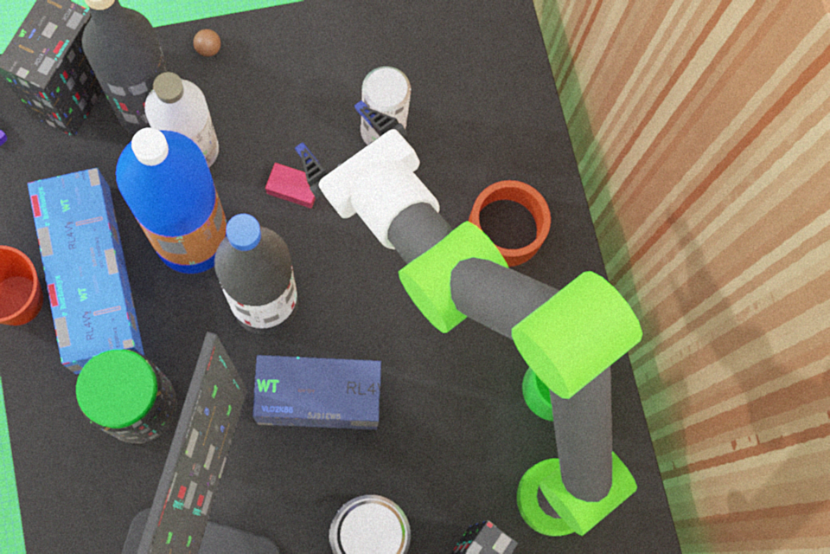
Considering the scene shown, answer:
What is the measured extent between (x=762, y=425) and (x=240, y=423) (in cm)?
56.9

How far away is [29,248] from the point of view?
1.348 meters

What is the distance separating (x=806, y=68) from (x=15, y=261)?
865mm

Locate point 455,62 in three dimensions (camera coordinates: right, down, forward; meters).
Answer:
(0.050, -0.265, 1.435)

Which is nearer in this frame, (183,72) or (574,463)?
(574,463)

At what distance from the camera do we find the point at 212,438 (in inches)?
42.14

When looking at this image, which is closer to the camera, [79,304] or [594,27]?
[79,304]

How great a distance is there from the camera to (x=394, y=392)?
1.332m

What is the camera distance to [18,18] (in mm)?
2117

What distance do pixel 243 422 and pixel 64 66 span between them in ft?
1.442

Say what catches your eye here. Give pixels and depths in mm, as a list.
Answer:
- box [84, 267]: 1277 mm

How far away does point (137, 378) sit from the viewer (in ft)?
3.876

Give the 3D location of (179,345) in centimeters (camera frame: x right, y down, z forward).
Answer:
(-27.0, 7.9, 133.0)

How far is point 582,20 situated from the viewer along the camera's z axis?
4.583 feet

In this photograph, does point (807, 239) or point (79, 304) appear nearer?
point (807, 239)

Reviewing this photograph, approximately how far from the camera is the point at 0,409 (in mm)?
1947

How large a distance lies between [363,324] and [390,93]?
0.269 m

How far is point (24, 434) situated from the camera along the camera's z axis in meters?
1.296
